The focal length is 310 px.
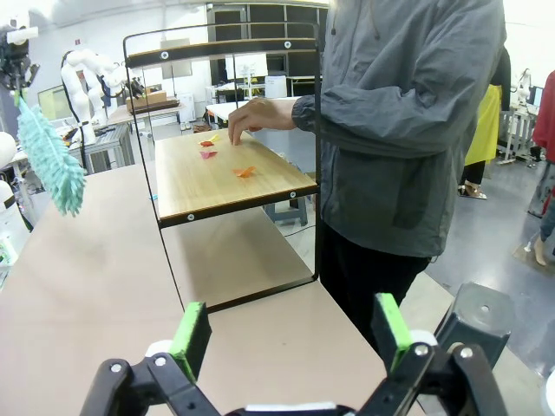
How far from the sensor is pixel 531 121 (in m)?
3.053

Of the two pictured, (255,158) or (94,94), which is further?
(94,94)

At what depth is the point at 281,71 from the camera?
6585 millimetres

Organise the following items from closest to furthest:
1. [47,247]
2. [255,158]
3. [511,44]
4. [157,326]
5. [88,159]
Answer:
[157,326]
[255,158]
[47,247]
[88,159]
[511,44]

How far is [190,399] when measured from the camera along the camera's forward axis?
3.11 inches

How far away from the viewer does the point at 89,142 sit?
197.3 centimetres

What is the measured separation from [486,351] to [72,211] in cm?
120.2

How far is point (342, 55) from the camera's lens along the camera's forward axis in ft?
1.744

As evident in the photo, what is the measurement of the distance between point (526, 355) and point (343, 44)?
4.829 feet

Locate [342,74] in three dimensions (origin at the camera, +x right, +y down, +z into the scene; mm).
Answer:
(121, -264, 537)

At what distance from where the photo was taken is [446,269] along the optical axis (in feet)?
5.308

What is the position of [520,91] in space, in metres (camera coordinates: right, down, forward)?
(3.272, -1.675, 3.053)

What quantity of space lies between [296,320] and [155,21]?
21.699ft

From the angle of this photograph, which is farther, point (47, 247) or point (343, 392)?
point (47, 247)

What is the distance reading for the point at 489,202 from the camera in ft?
7.463

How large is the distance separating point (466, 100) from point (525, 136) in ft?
14.090

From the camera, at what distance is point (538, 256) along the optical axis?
1454 millimetres
